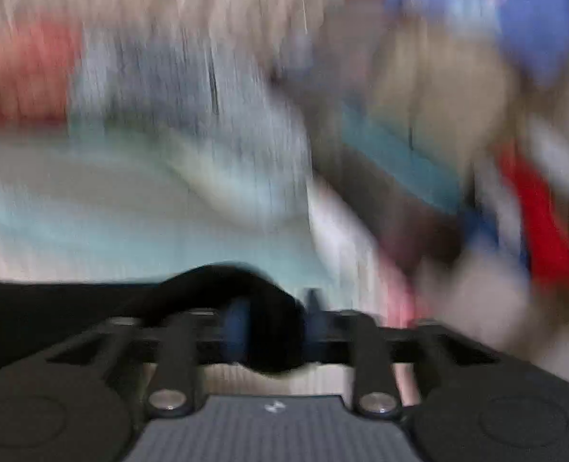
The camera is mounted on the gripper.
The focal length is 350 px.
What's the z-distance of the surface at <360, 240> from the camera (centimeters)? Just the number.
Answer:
57
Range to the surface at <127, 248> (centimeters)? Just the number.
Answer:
36
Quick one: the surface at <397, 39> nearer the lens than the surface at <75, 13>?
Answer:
Yes
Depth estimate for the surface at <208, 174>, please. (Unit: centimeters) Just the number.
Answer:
61
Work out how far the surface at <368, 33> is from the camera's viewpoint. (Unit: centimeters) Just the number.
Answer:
75
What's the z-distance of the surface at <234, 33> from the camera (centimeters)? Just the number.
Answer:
116
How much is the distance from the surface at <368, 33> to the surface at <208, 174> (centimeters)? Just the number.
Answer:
52
